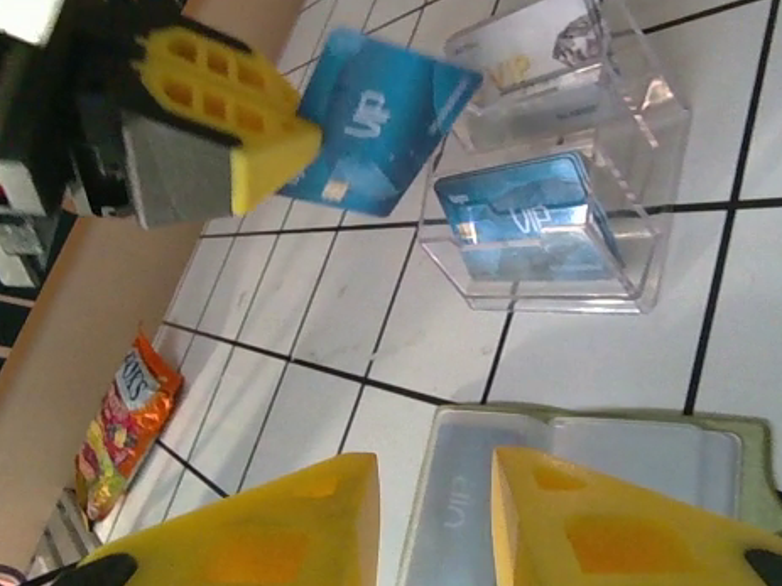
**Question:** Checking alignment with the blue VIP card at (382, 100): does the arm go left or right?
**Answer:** Relative to the end effector, the blue VIP card at (382, 100) falls on the left.

